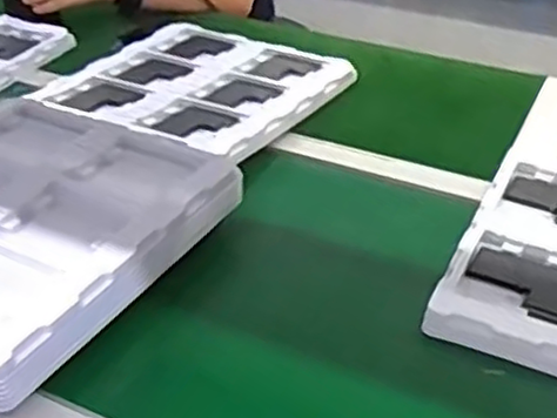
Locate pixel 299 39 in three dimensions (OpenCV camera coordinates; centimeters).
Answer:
(2.6, -22.2, 107.3)

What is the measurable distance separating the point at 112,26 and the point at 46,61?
0.129 meters

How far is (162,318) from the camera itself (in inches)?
26.19

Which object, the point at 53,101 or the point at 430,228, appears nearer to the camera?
the point at 430,228

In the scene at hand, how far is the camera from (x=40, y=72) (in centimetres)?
100.2

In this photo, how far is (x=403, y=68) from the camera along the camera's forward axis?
103.7 cm

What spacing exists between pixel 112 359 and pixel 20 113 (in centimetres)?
30.0

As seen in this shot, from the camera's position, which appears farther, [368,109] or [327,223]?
[368,109]

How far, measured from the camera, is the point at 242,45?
104.7 centimetres

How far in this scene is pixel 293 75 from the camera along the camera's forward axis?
3.231 feet

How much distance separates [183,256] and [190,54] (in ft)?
1.315

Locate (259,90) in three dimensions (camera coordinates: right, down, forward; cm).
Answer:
(-2.3, -13.6, 93.6)

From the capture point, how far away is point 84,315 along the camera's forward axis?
1.837 ft

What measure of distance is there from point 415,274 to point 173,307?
210mm

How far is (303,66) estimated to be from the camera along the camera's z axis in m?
1.008

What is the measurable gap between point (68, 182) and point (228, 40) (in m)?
0.429

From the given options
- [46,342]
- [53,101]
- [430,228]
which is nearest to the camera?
[46,342]

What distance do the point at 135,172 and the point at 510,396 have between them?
14.74 inches

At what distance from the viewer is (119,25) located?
1.108 m

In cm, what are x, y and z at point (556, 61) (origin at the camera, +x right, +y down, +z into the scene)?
(62.9, -33.2, 189.3)

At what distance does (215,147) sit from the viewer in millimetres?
802

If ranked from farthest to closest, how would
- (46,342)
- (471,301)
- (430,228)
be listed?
(430,228) → (471,301) → (46,342)

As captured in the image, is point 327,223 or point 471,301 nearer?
point 471,301
